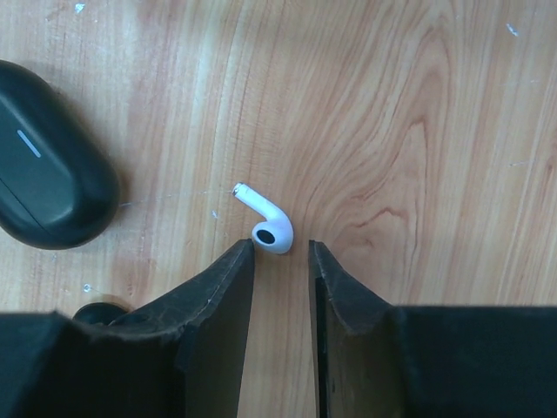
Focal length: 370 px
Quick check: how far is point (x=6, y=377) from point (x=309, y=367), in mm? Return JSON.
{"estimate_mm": 147}

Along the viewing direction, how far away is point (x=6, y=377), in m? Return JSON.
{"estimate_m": 0.032}

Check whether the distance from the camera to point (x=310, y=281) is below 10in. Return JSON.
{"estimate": true}

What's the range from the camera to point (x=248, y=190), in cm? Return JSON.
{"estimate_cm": 15.1}

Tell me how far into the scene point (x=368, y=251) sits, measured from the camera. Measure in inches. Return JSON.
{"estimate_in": 6.3}

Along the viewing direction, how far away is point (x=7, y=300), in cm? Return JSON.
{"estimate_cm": 14.5}

